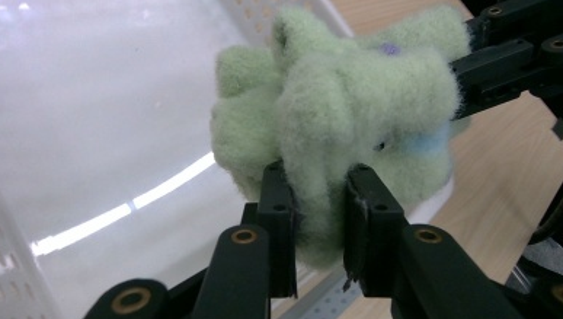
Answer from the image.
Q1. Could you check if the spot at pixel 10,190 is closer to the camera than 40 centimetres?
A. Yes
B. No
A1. A.

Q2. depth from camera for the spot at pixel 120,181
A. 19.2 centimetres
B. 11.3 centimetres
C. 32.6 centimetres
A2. A.

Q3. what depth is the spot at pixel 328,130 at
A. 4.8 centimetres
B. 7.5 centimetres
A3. B.

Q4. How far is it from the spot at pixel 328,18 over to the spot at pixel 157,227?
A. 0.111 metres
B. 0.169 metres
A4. B.

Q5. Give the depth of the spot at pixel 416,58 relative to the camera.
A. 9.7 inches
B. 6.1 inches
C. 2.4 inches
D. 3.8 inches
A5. D.

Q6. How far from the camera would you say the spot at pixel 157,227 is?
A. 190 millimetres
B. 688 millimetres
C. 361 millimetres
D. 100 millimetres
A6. A.

